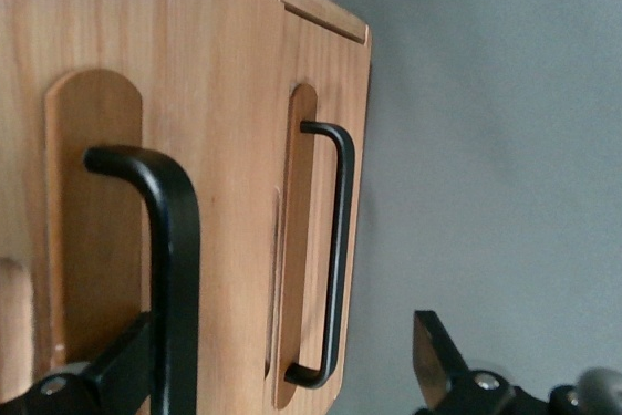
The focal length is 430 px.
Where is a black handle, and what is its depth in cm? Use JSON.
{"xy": [165, 187], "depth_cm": 11.3}
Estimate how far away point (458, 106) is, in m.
0.340
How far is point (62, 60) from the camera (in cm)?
11.6
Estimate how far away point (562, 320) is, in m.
0.325
